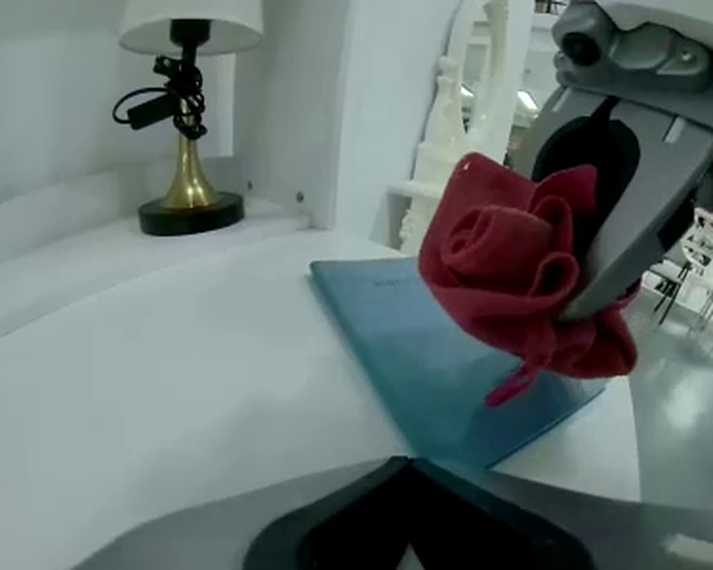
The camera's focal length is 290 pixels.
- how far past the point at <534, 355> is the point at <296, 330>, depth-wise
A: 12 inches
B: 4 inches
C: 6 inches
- B: 4 inches
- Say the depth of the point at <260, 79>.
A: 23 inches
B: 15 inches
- B: 15 inches
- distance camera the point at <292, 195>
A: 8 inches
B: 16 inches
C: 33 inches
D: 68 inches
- B: 16 inches
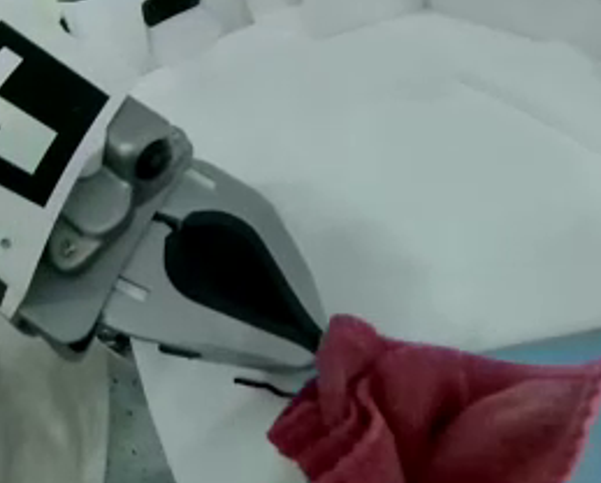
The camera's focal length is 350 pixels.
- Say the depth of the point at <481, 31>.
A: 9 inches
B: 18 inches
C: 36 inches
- B: 18 inches
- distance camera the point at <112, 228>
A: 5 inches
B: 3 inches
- A: 5 inches
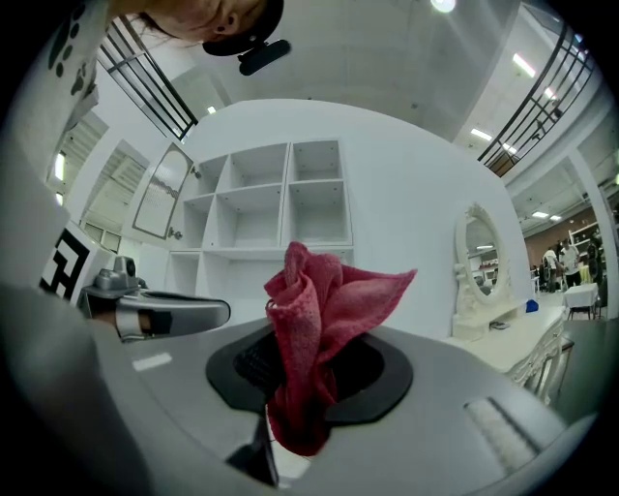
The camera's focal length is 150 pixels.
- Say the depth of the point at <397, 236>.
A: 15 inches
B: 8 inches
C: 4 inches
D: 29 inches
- D: 29 inches
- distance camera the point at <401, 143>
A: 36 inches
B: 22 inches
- A: 36 inches
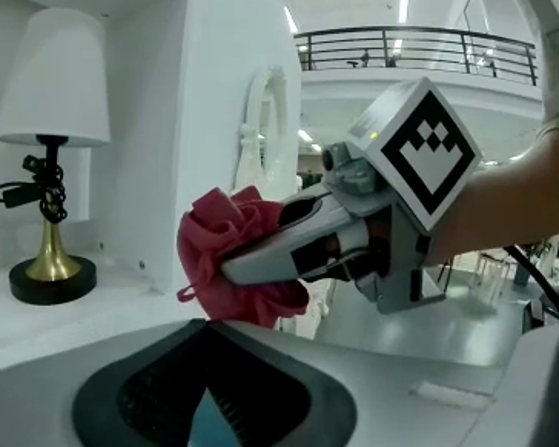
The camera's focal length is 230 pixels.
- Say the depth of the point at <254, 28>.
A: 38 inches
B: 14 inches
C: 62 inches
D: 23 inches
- A: 38 inches
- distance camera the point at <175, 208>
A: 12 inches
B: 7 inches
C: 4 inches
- A: 12 inches
